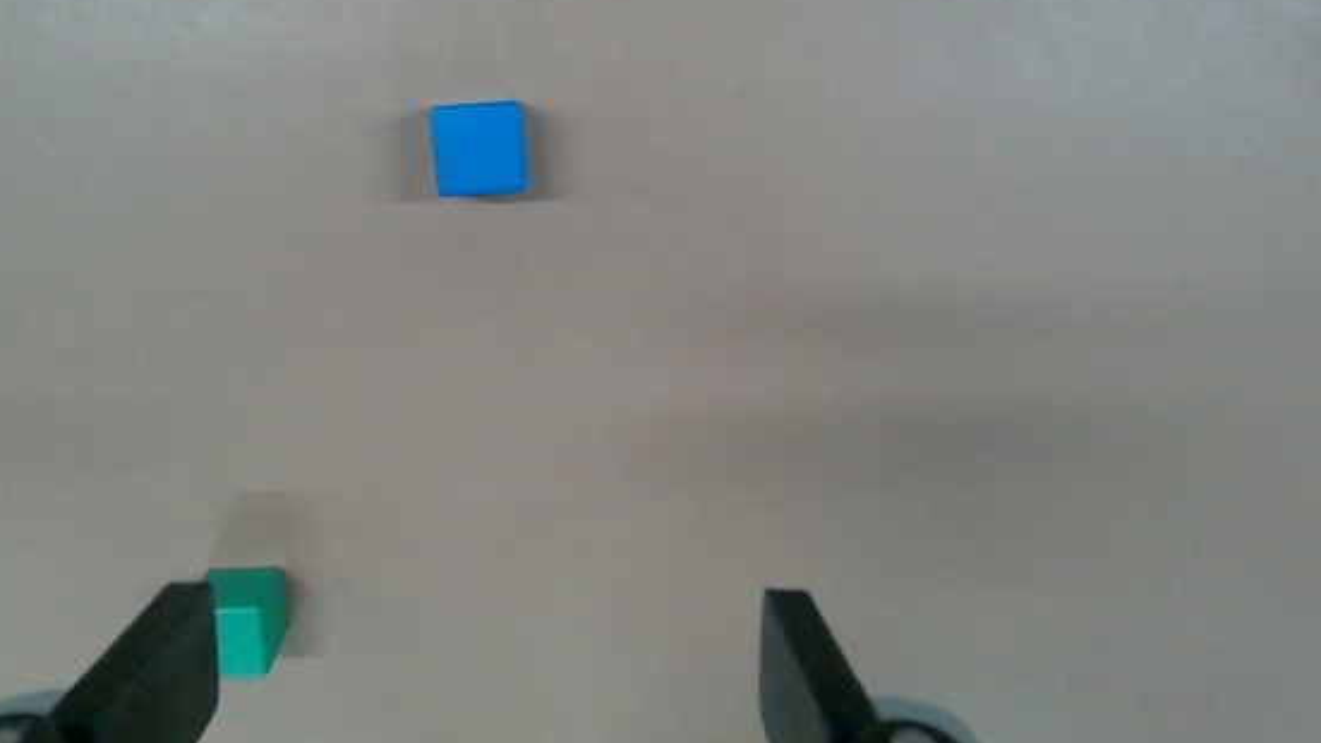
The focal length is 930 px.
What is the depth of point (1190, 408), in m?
0.606
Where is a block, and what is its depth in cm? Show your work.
Pixel: (475, 137)
Opposite edges: (475, 105), (482, 196)
Span in pixels = sqrt((482 - 475)^2 + (196 - 105)^2) = 91 px
Real span: about 5.0 cm
Depth = focal length * real span / span in pixels = 930 * 5.0 / 91 = 51.1 cm
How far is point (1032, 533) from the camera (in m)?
0.622
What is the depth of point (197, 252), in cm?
57.1
